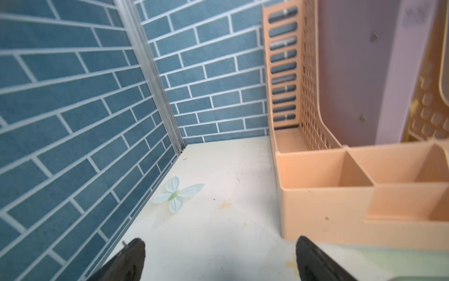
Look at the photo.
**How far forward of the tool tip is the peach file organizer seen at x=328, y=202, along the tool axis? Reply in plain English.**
Depth-wise, along the approach, the peach file organizer seen at x=328, y=202 lies in front of the fingers by 5.4 cm.

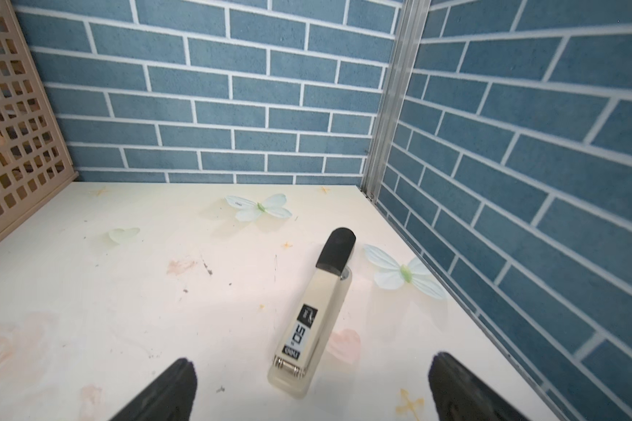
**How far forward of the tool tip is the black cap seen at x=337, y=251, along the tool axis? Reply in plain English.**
Depth-wise, along the approach, the black cap seen at x=337, y=251 lies in front of the fingers by 14.7 cm.

